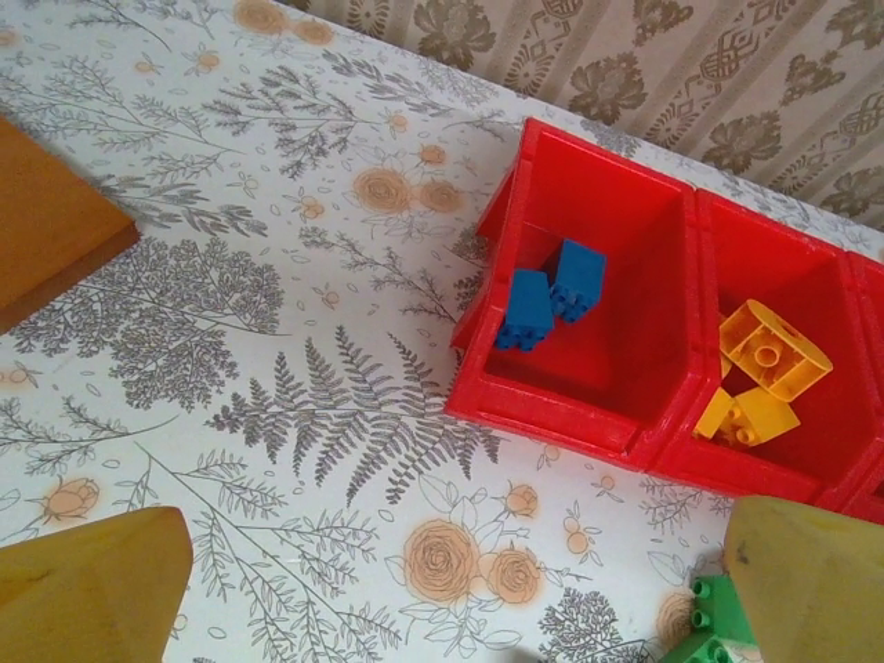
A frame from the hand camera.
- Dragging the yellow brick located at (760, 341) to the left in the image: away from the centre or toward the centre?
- Toward the centre.
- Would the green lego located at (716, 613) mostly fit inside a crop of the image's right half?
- Yes.
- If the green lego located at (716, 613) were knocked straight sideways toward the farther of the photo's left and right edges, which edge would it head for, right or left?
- Left.
